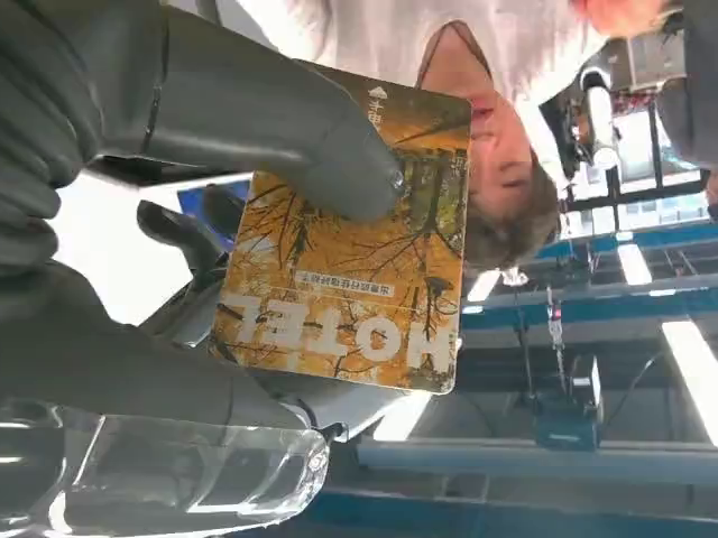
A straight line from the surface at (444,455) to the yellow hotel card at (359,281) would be 8.5 feet long.
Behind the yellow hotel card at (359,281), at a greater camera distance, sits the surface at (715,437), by 6.3 feet.
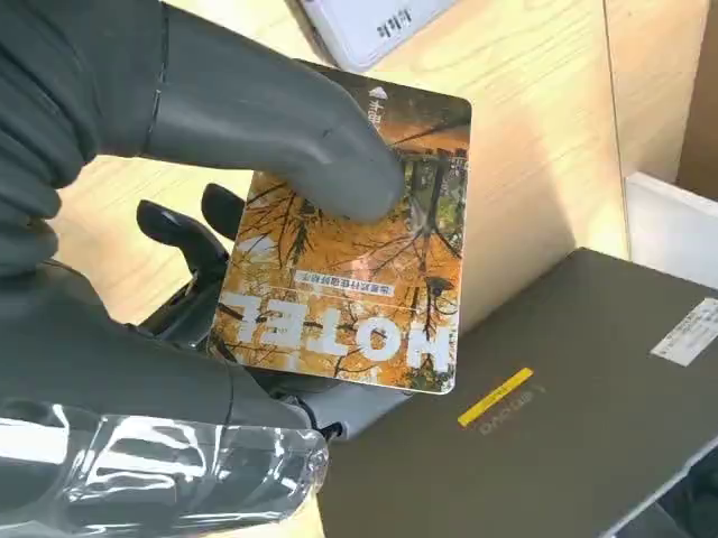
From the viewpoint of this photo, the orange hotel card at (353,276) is 0.4 feet away.
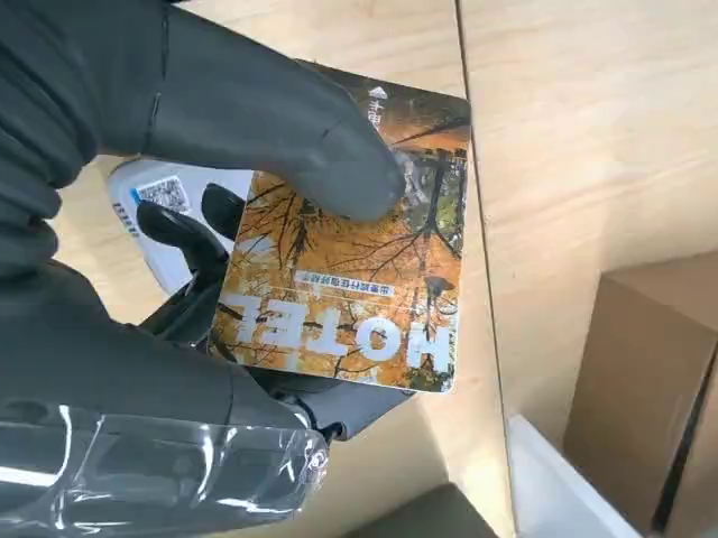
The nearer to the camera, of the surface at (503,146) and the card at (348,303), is the card at (348,303).
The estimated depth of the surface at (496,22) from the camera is 1.0 feet.
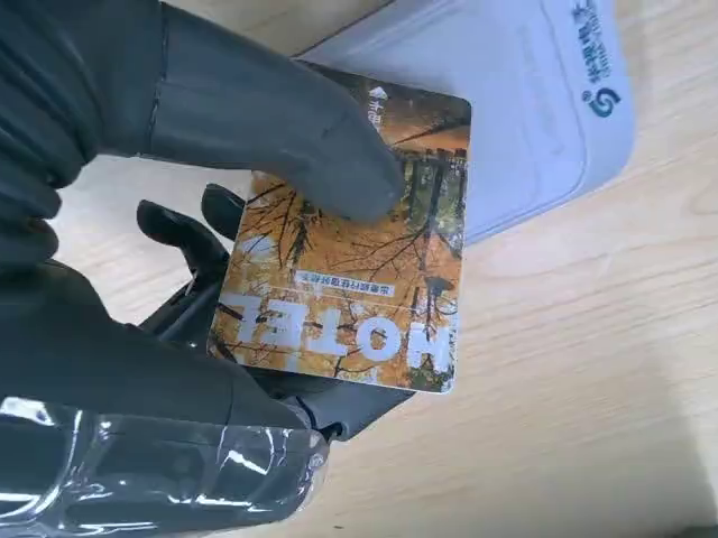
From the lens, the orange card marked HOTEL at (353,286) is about 0.4 feet away.
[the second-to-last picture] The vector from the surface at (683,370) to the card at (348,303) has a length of 1.2 feet.
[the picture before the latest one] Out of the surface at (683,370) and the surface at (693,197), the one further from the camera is the surface at (693,197).
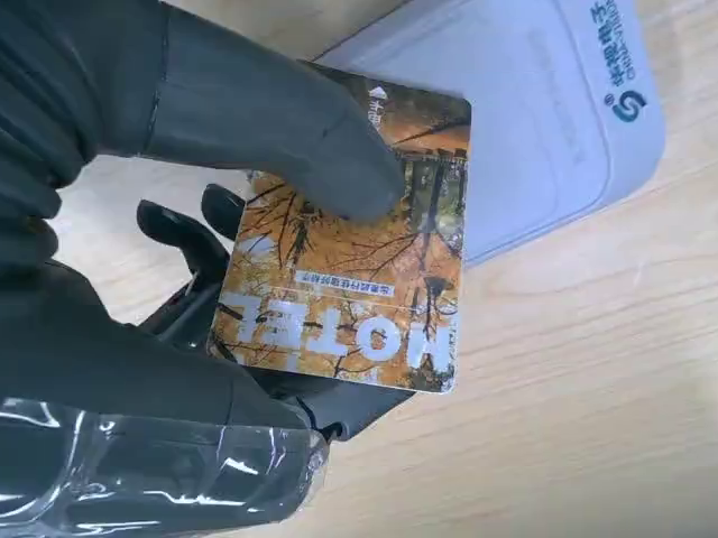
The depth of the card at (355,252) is 0.4 feet.
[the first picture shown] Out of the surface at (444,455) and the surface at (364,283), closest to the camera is the surface at (364,283).
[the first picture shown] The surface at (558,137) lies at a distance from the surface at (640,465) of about 4.7 feet.
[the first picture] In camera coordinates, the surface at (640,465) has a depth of 6.6 feet.
